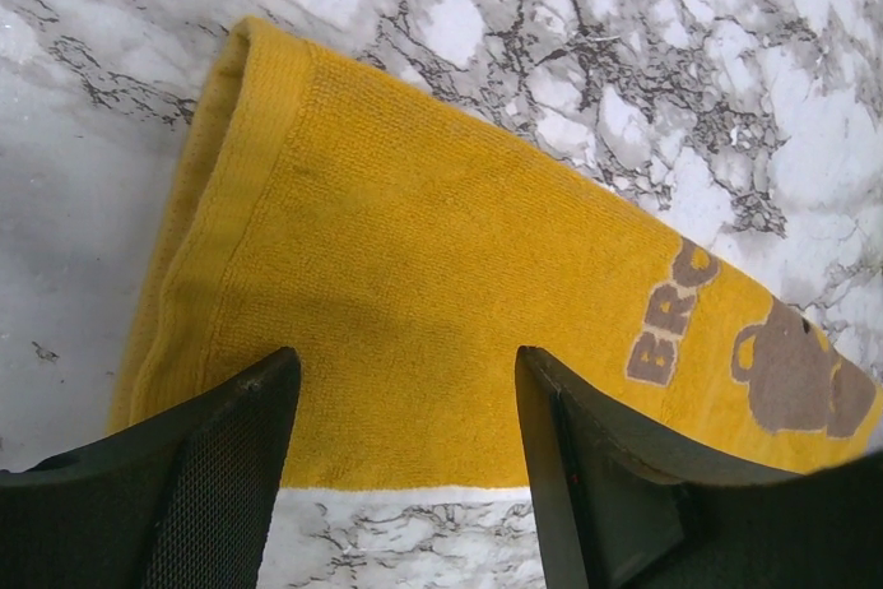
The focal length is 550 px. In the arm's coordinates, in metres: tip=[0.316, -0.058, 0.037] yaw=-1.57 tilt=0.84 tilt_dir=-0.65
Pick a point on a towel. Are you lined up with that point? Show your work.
Towel: at (385, 241)
Where the gripper would land if it went straight down: (369, 338)
Error right in the picture: about 0.004 m
Error up in the picture: about 0.029 m
Picture right, in the arm's axes = (cos(yaw), sin(yaw)) = (cos(-1.57), sin(-1.57)) = (0.001, -1.000)
Picture up, in the arm's axes = (-sin(yaw), cos(yaw)) = (1.000, 0.001)
Move = error right * picture right + error up * picture up = 0.004 * (0.001, -1.000) + 0.029 * (1.000, 0.001) = (0.029, -0.004) m
New position = tip + move = (0.316, -0.058) + (0.029, -0.004) = (0.345, -0.062) m
Length of the move = sqrt(0.029^2 + (-0.004)^2) = 0.029 m
Lined up (within 0.02 m)? 0.029 >= 0.02, so no
